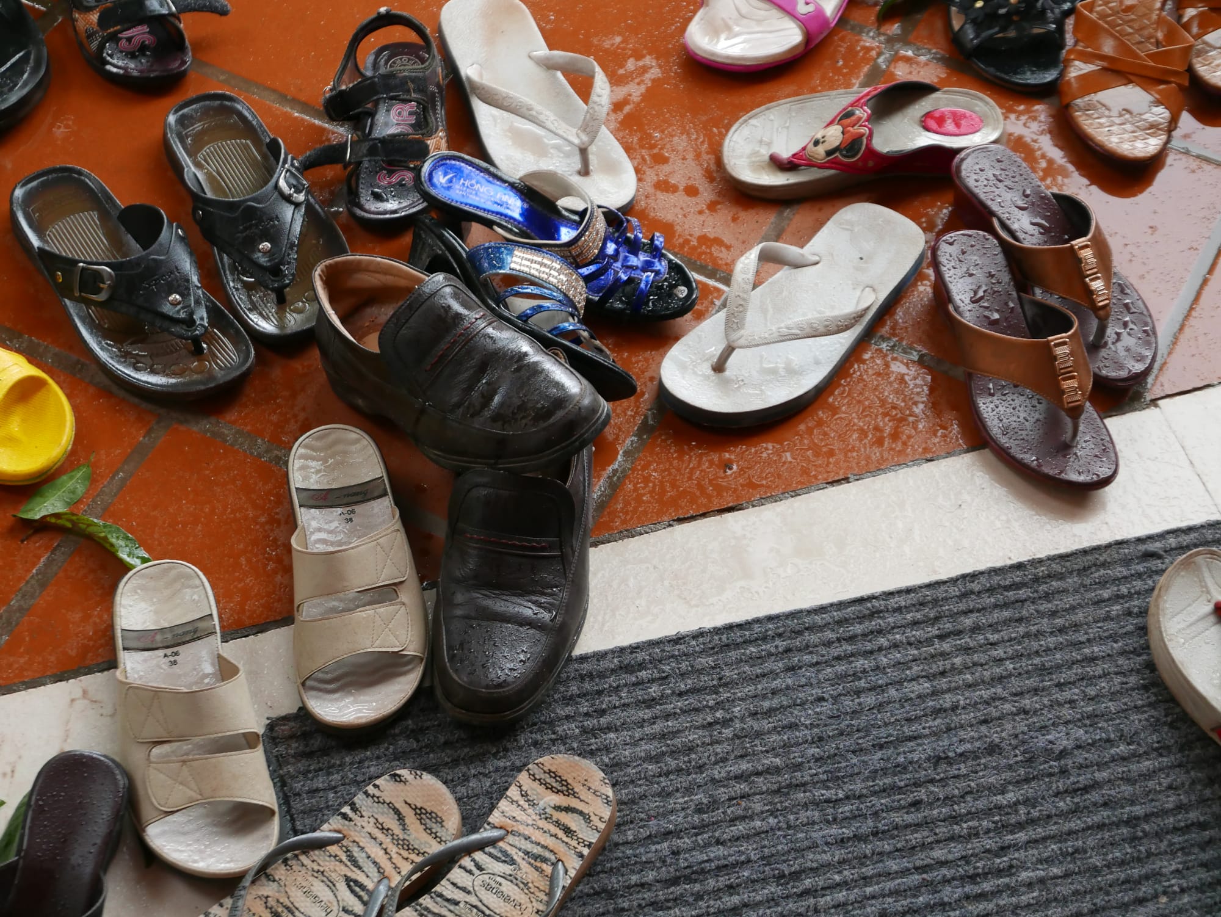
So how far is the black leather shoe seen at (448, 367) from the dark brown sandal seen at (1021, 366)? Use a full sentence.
The dark brown sandal seen at (1021, 366) lies at a distance from the black leather shoe seen at (448, 367) of about 44.2 cm.
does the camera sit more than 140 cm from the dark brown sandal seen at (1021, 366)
no
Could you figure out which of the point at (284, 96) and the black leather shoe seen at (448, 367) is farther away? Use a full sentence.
As for the point at (284, 96) and the black leather shoe seen at (448, 367), the farther away is the point at (284, 96).
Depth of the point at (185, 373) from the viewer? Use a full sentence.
The estimated depth of the point at (185, 373) from the camera is 102.4 cm.
